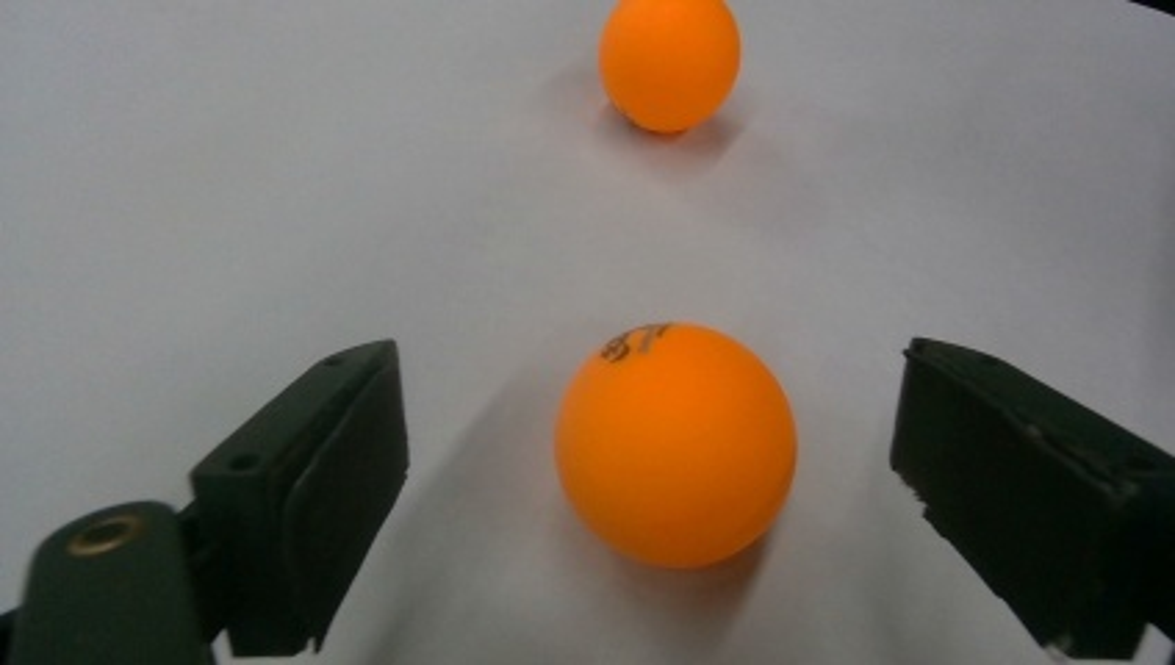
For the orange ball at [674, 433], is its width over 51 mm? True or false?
False.
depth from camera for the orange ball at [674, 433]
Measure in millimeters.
85
